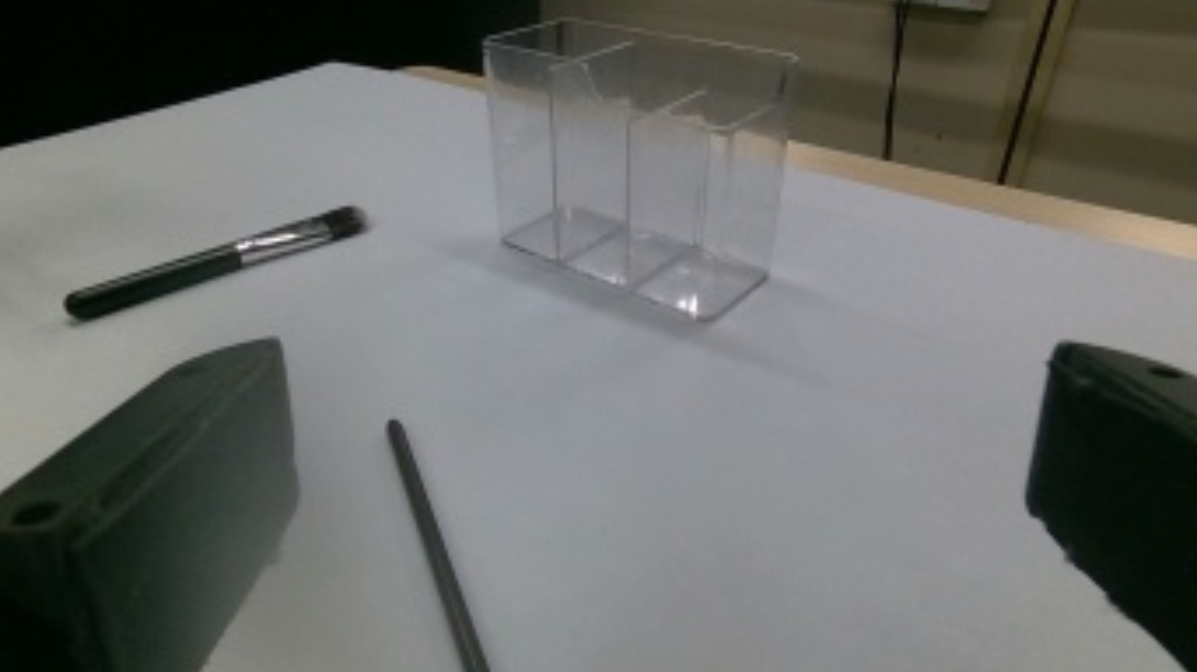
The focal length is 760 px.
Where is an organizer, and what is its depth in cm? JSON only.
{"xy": [635, 113], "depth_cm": 29.6}
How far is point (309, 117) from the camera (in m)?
0.56
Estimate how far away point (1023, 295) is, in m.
0.34
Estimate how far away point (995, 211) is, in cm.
46.4
